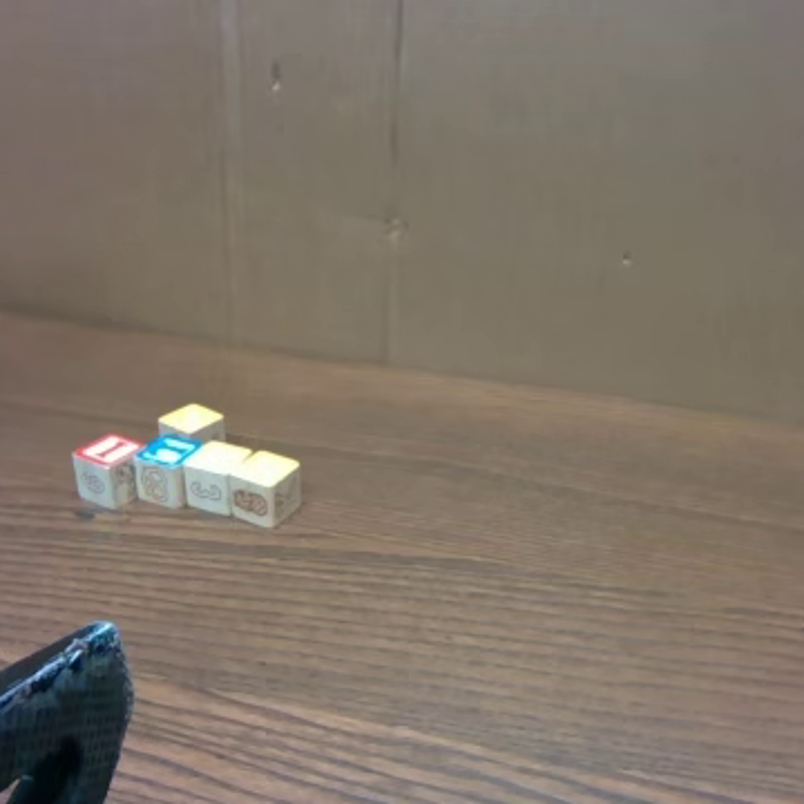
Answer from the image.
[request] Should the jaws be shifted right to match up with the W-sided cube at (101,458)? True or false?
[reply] False
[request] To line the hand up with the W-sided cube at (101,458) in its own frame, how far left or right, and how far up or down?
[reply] The alignment correction needed for the W-sided cube at (101,458) in gripper coordinates is 21.8 centimetres to the left and 13.4 centimetres down.
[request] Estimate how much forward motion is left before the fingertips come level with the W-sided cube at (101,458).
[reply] Along the gripper's pointing direction, the W-sided cube at (101,458) lies ahead of the fingertips by 29.2 centimetres.
